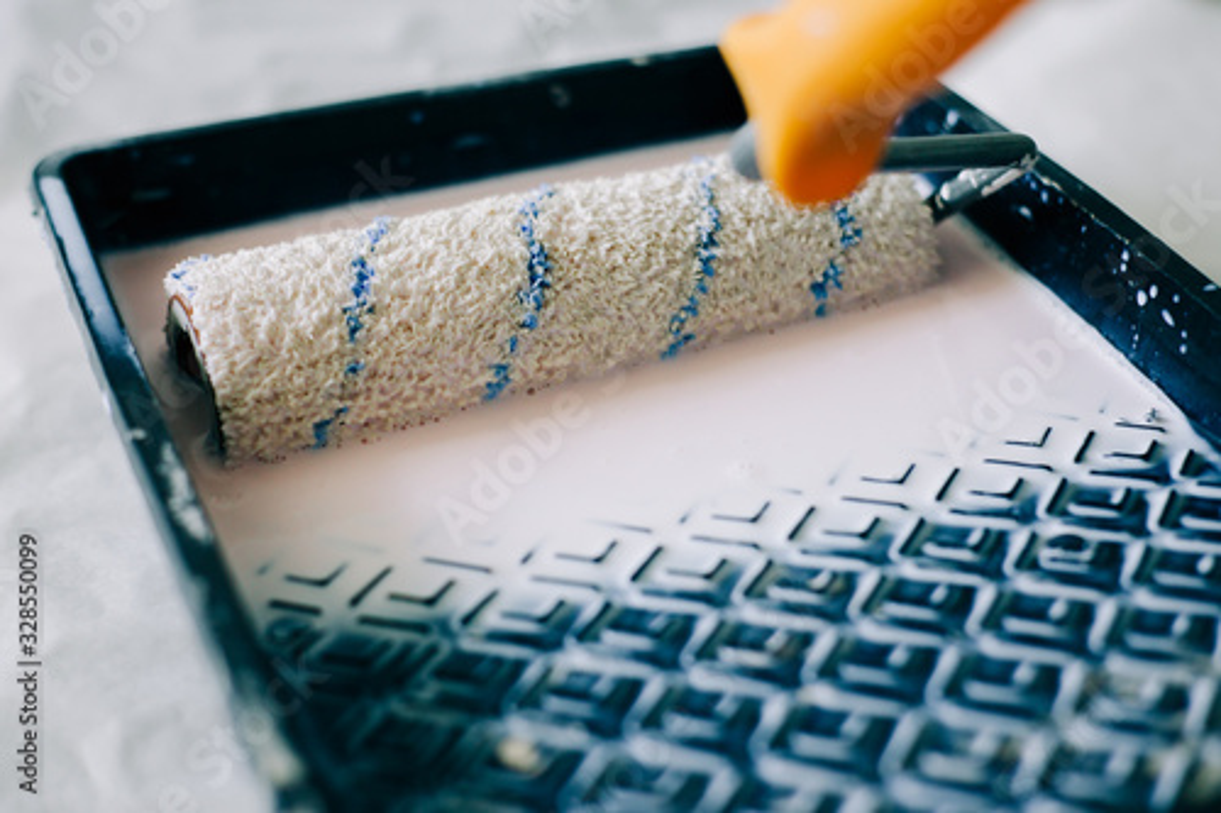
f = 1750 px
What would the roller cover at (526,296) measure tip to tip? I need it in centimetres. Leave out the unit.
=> 22.5
